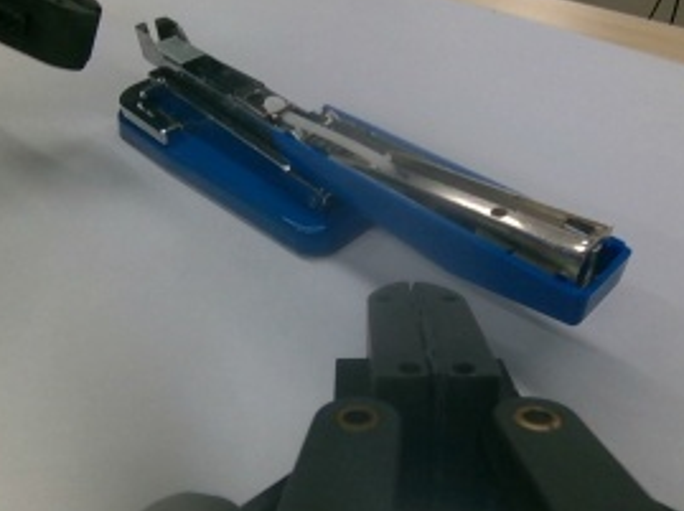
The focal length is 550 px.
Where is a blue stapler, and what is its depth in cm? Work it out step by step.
Pixel: (321, 176)
Edge pixels: (333, 249), (388, 132)
Size in pixels = sqrt((388 - 333)^2 + (249 - 132)^2) = 129 px
True size: about 4.2 cm
Depth = focal length * true size / size in pixels = 550 * 4.2 / 129 = 17.9 cm
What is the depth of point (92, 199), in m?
0.212
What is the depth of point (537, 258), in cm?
13.3
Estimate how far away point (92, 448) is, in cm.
14.0
